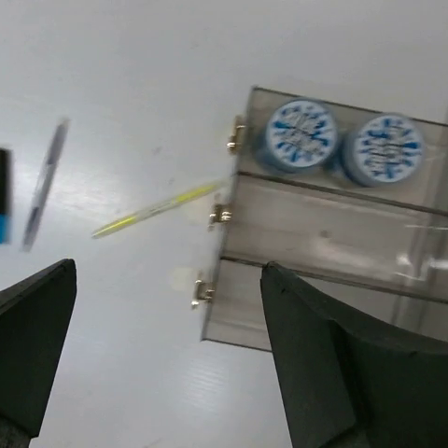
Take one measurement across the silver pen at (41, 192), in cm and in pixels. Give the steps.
True size ≈ 14.8 cm
Edges: (24, 249), (63, 120)
Size in the image = √((63 - 24)² + (249 - 120)²) = 135 px
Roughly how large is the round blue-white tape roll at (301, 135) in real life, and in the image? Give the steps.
True size ≈ 6.6 cm
Edges: (283, 171), (319, 102)
Size in the image = √((319 - 283)² + (171 - 102)²) = 78 px
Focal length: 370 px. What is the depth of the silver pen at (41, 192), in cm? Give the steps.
Distance = focal length × true size / size in the image = 370 × 14.8 / 135 = 40.6 cm
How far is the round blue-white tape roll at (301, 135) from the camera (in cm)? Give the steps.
Distance = focal length × true size / size in the image = 370 × 6.6 / 78 = 31.3 cm
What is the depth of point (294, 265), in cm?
39.1
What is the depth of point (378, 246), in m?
0.386
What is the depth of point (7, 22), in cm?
39.7
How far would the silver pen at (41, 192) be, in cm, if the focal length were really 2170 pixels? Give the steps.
Distance = focal length × true size / size in the image = 2170 × 14.8 / 135 = 237.9 cm
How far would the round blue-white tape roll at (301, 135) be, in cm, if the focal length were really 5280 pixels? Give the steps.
Distance = focal length × true size / size in the image = 5280 × 6.6 / 78 = 446.8 cm
